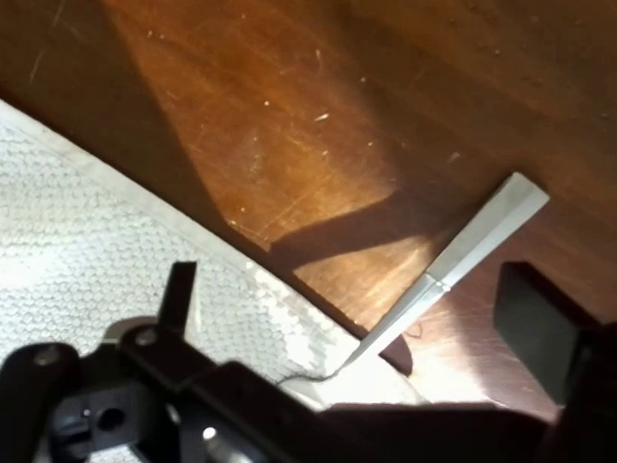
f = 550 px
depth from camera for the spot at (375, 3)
179mm
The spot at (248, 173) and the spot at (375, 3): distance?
72mm
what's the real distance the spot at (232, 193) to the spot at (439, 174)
77mm
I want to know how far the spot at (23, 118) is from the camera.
186mm
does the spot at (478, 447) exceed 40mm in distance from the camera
Yes
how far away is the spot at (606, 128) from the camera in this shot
206mm
